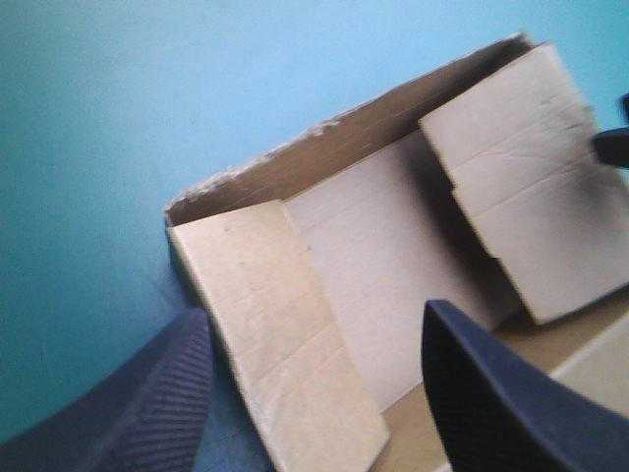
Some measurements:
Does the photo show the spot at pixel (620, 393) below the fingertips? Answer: Yes.
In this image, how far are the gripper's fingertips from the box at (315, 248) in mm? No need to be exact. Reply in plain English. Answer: The gap is 258 mm.
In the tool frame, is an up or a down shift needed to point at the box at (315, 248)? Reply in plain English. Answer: Move the gripper down.
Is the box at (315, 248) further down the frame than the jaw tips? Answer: No.
